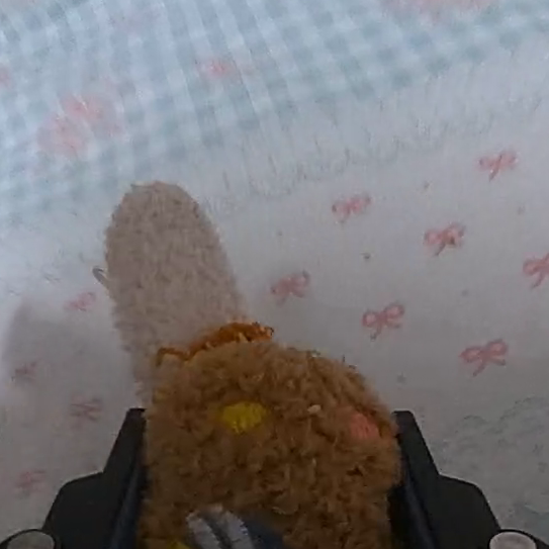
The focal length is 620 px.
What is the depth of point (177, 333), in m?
0.119
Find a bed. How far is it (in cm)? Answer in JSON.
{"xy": [467, 36], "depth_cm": 25.8}
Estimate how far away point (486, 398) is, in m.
0.188
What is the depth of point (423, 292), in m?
0.212
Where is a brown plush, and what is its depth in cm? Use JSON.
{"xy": [275, 522], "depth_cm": 8.5}
